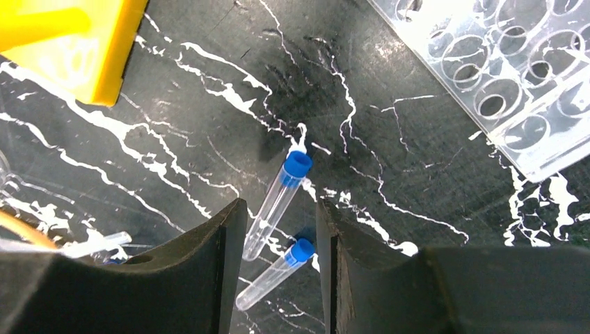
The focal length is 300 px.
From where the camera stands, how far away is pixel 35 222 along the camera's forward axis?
0.673 ft

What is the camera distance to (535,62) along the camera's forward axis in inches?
4.79

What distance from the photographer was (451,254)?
1.34 inches

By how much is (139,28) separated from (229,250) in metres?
0.103

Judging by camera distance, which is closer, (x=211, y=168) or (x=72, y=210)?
(x=211, y=168)

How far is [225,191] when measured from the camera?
17.6cm

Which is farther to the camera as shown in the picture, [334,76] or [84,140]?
[84,140]

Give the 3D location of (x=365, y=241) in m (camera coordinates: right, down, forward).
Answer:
(0.021, 0.021, 0.091)

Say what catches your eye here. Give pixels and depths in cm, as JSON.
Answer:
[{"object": "table", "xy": [431, 209], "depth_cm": 17.0}]

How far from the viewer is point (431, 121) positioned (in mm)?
142

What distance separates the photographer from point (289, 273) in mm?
201

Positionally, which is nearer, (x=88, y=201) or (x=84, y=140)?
(x=84, y=140)

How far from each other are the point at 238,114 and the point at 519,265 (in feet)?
0.435

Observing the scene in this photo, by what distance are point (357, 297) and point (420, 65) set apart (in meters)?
0.107

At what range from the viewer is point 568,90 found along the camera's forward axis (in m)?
0.126

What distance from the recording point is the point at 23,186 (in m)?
0.188

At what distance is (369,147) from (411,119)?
0.94 inches

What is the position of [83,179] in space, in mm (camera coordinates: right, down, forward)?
(-128, 5, 180)
